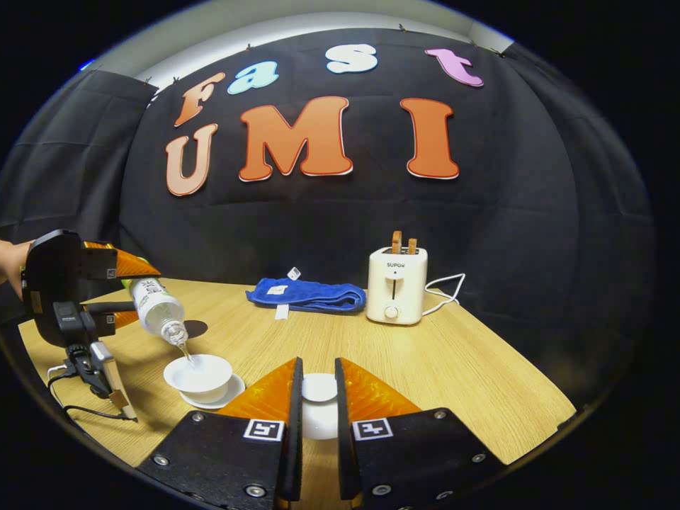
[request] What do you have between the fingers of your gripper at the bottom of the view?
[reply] A small white rounded object
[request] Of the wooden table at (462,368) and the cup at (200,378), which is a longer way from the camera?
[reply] wooden table
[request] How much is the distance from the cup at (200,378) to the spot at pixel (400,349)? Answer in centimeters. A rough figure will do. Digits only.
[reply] 30
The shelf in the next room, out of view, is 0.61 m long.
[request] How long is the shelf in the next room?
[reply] 0.61 m
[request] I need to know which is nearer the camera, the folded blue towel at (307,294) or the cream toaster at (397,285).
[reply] cream toaster
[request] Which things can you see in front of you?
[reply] Toaster, blue towel, bottle, white bowl, saucer, two grippers, table, black curtain, colourful letters
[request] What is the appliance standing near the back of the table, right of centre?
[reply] It is a cream-white toaster.
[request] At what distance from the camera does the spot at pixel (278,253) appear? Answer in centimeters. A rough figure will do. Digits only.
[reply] 69
